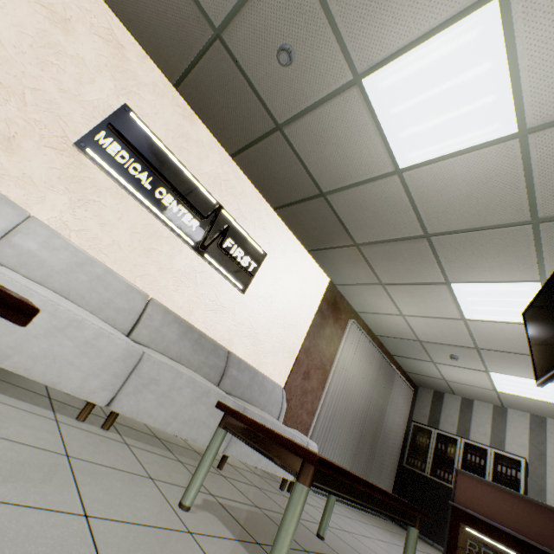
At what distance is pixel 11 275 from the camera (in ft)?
5.59

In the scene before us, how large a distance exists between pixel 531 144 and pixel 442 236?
1273 millimetres

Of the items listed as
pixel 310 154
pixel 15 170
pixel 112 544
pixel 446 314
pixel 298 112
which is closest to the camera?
pixel 112 544

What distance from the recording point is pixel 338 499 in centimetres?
507

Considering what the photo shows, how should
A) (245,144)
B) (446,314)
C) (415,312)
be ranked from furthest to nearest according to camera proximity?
(415,312)
(446,314)
(245,144)

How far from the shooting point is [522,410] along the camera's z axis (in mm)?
6371

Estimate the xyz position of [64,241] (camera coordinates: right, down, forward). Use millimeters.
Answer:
(-1884, -311, 2455)

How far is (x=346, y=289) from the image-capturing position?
5414 mm

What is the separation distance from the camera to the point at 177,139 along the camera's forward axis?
3383 mm

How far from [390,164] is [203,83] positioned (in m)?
2.27

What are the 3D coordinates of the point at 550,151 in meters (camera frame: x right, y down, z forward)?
(2.23, -1.02, 2.26)

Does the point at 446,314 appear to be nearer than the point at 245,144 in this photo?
No

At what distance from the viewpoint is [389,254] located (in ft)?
13.4

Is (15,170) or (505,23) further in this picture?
(15,170)

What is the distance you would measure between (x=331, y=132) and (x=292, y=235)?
1994 mm

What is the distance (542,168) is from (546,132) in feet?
1.10

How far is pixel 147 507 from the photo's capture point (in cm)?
129

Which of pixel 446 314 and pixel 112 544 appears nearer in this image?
pixel 112 544

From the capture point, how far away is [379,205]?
3.44 m

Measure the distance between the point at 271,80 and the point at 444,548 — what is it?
591 cm

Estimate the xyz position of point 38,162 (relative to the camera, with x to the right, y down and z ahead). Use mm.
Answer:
(-2139, -1029, 2484)

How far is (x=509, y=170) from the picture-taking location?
2.49 m

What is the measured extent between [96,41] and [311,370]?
5.19 meters
